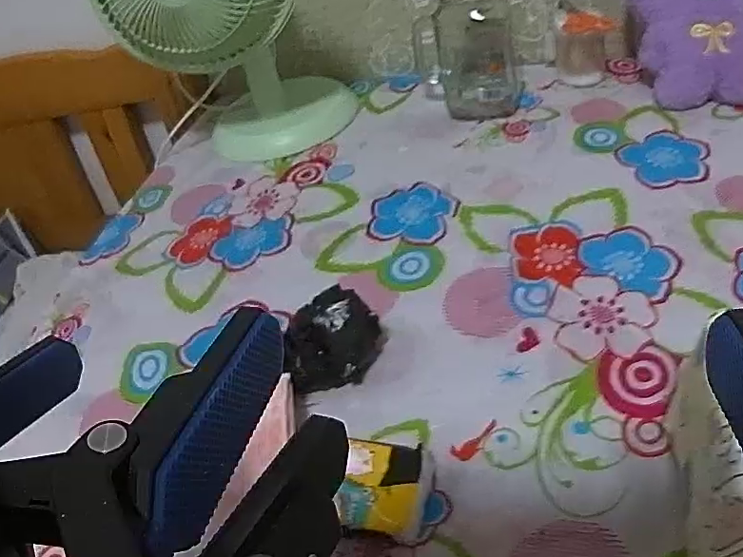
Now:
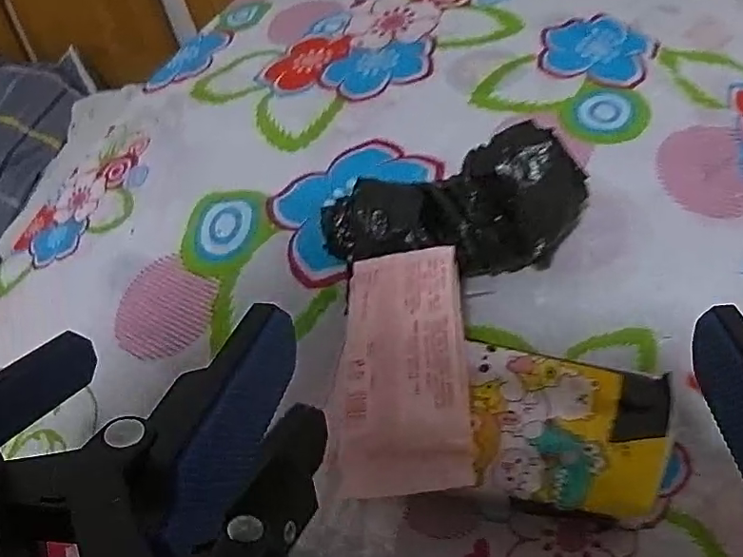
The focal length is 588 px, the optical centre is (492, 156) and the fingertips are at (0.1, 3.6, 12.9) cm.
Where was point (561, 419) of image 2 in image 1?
[352, 474]
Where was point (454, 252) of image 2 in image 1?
[290, 377]
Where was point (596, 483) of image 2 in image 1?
[371, 511]
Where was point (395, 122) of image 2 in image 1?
[262, 286]
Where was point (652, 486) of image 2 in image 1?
[409, 514]
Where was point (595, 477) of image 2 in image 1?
[370, 508]
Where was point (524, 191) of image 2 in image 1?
[332, 334]
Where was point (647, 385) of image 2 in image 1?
[408, 452]
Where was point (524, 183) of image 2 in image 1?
[332, 329]
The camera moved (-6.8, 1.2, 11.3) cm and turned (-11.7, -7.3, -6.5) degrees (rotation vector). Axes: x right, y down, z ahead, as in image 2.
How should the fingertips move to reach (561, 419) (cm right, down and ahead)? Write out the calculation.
In image 1: (352, 474)
Lens distortion: too large to triangulate
Depth by eye ≈ 16.3 cm
Right of the camera ≈ 2.1 cm
Down from the camera ≈ 7.9 cm
From the fingertips = (right, down, depth) - fingertips = (2.1, 7.9, 16.3) - (0.1, 3.6, 12.9) = (2.0, 4.3, 3.4) cm
Would the fingertips close on that exact spot? no
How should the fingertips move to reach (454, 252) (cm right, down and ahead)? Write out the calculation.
In image 1: (290, 377)
Lens distortion: too large to triangulate
Depth by eye ≈ 21.1 cm
Right of the camera = (x - centre x) · depth / focal length = (454 - 492) · 21.1 / 588 = -1.4 cm
Down from the camera = (y - centre y) · depth / focal length = (252 - 156) · 21.1 / 588 = 3.4 cm
From the fingertips = (right, down, depth) - fingertips = (-1.4, 3.4, 21.1) - (0.1, 3.6, 12.9) = (-1.5, -0.2, 8.2) cm
Would the fingertips close on that exact spot? no
